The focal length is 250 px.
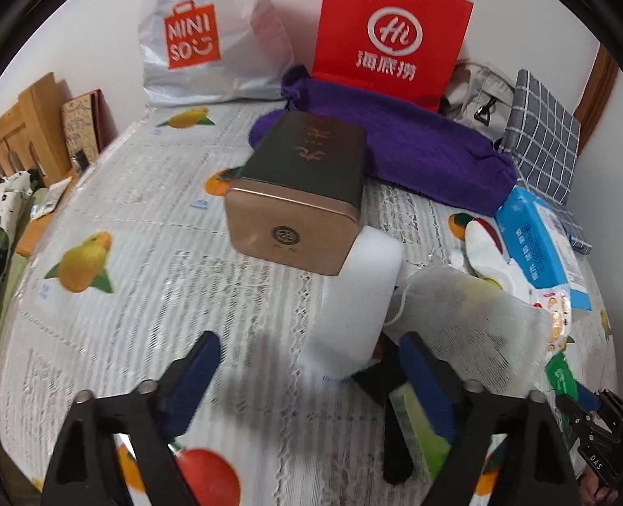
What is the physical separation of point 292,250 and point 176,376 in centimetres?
11.0

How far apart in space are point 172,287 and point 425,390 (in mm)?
163

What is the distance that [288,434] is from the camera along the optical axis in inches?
4.57

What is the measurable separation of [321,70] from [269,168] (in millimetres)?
312

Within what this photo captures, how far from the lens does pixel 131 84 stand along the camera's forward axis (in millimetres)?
395

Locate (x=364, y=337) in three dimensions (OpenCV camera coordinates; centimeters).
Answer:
(2.3, 3.7, 10.6)

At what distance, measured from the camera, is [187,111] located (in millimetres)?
305

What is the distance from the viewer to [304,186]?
0.140 m

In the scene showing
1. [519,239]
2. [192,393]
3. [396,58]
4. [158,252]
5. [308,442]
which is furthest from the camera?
[396,58]

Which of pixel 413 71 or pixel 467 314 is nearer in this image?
pixel 467 314

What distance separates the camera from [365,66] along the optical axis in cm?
31.6

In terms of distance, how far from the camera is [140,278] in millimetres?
156

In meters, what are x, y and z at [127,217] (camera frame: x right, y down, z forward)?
(-0.166, -0.034, 0.185)

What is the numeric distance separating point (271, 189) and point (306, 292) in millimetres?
74

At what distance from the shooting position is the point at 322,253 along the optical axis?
0.162 meters

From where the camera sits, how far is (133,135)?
264mm

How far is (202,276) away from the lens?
6.53 inches

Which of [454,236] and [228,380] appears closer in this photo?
[228,380]

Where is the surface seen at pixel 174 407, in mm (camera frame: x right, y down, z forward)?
(-44, 49, 62)

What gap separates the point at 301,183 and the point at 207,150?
6.85 inches

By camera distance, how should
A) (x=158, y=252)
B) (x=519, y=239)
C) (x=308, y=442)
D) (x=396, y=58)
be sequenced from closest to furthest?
1. (x=308, y=442)
2. (x=158, y=252)
3. (x=519, y=239)
4. (x=396, y=58)

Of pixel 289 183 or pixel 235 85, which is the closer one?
pixel 289 183

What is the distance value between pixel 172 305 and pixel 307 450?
126 millimetres
